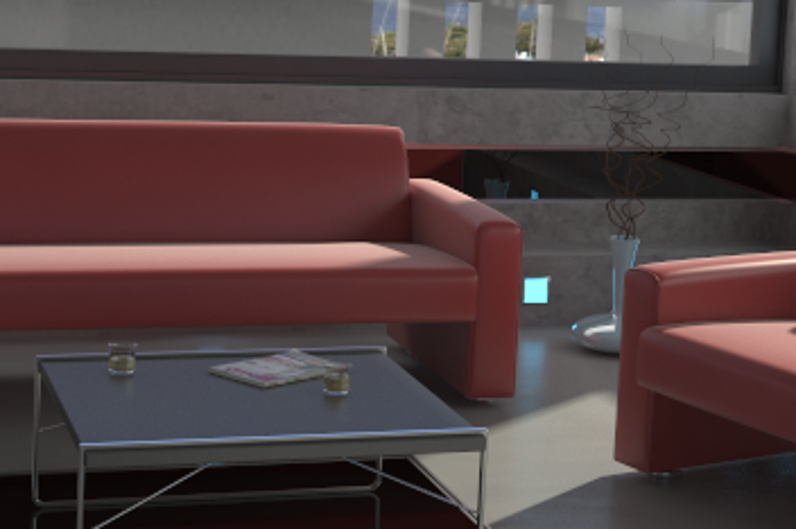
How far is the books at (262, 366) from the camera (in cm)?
560.9
